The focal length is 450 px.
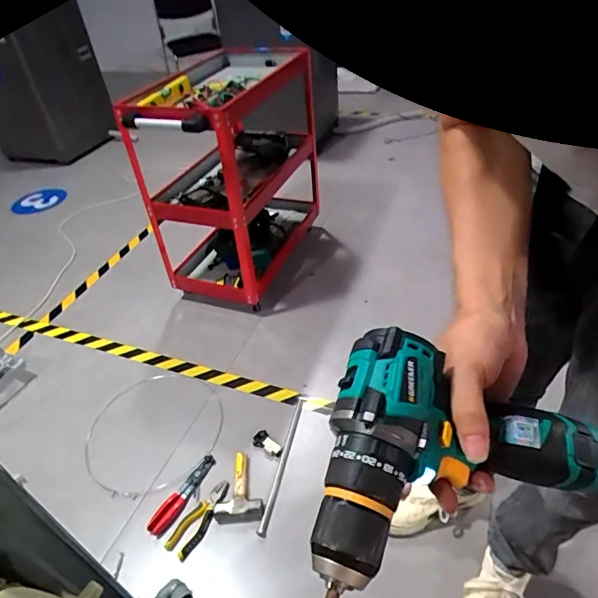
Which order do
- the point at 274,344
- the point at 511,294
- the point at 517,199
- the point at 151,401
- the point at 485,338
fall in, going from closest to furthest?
1. the point at 485,338
2. the point at 511,294
3. the point at 517,199
4. the point at 151,401
5. the point at 274,344

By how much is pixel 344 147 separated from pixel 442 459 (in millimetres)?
2222

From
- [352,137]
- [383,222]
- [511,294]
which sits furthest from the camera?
[352,137]

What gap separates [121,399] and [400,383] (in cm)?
123.8

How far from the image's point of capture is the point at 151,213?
1.425 m

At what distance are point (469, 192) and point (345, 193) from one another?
1.746 meters

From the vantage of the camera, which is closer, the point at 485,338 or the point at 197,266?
the point at 485,338

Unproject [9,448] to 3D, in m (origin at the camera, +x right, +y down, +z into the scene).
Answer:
(-0.817, 0.422, 1.272)

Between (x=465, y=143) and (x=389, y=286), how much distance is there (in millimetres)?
1219

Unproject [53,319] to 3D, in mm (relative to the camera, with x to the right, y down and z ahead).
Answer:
(-909, 75, 1670)

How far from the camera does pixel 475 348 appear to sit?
12.33 inches

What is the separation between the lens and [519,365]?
13.51 inches

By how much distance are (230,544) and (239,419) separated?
32.8cm

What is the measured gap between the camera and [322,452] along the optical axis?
1.155 metres

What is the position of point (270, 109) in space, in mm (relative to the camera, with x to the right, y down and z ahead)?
(-104, -692, 1643)

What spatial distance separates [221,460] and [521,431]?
3.196ft

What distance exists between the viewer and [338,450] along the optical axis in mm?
279

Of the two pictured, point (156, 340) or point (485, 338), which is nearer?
point (485, 338)

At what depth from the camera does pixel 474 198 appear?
40.5 centimetres

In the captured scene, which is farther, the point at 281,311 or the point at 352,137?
the point at 352,137

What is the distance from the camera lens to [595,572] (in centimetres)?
91.2

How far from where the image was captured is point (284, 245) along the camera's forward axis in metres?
1.728

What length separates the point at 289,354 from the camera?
1.451 meters
